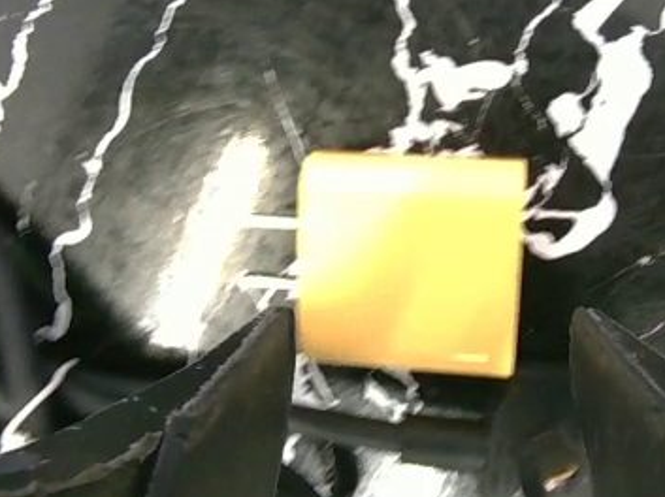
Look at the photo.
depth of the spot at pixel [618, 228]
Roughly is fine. Approximately 15 cm.
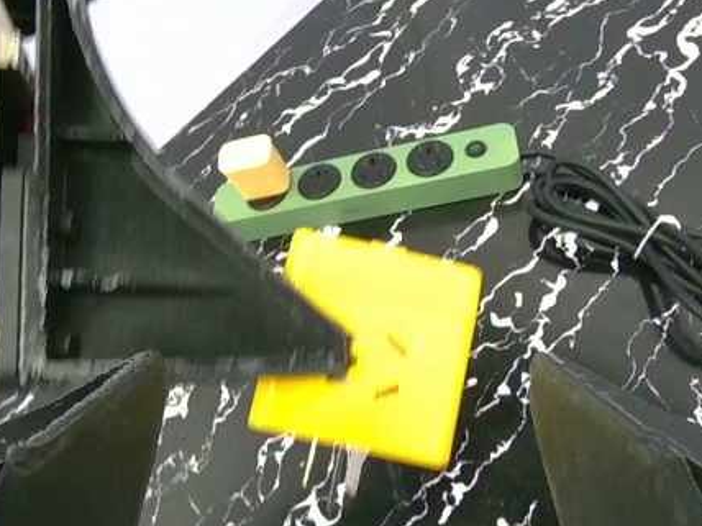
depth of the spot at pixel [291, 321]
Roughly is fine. Approximately 18 cm.
